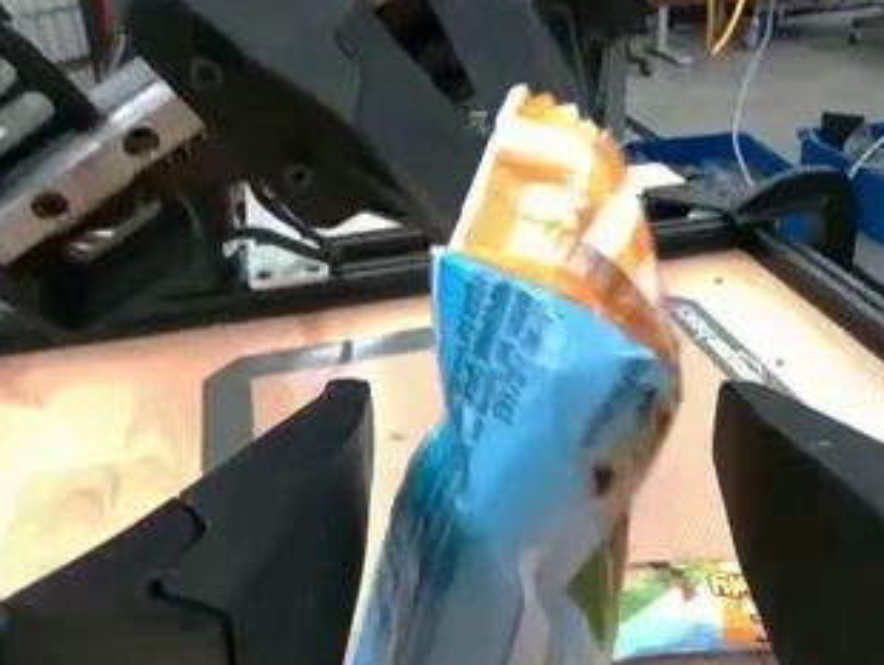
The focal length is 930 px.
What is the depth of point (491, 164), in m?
0.089
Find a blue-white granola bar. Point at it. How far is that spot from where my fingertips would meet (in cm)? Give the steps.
Where the fingertips would meet: at (548, 420), depth ≈ 10.9 cm
Blue-white granola bar: at (523, 398), depth ≈ 8.2 cm
Ahead = object depth - fingertip depth = 8.2 - 10.9 = -2.7 cm
Right of the fingertips ≈ -0.5 cm
Down from the fingertips ≈ -0.6 cm
Total distance = sqrt(ahead^2 + right^2 + down^2) = sqrt((-2.7)^2 + (-0.5)^2 + (-0.6)^2) = 2.8 cm
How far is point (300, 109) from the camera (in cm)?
13.1
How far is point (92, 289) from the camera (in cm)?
18.3
